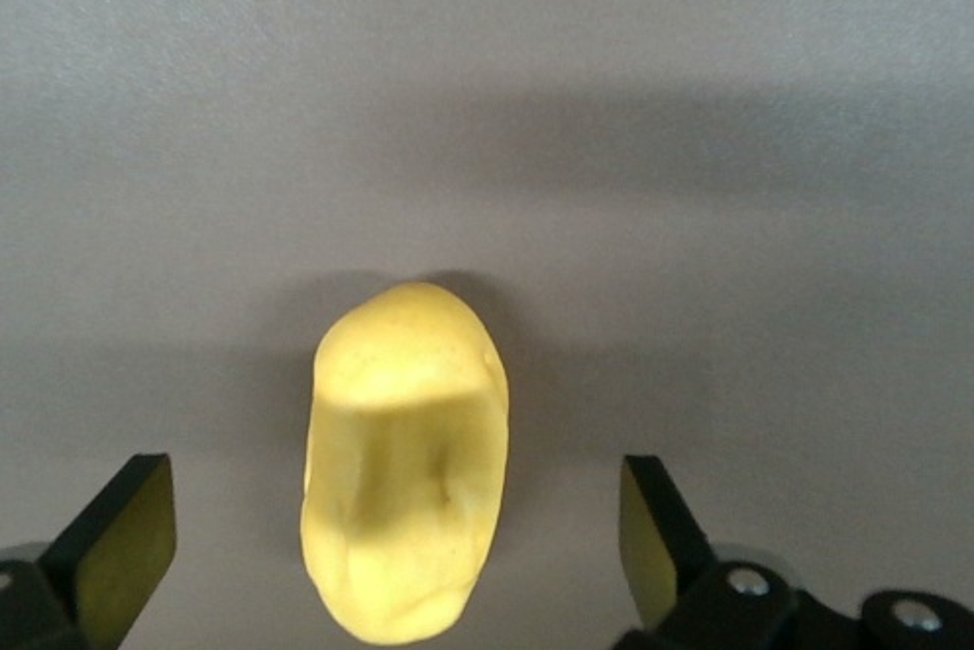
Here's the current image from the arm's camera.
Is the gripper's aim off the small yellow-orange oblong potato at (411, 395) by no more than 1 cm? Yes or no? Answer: No.
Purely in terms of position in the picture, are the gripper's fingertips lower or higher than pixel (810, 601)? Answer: Higher.
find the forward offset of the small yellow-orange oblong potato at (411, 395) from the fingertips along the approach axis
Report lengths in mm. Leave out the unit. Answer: 7
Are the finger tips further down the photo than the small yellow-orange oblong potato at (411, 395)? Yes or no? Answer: Yes.
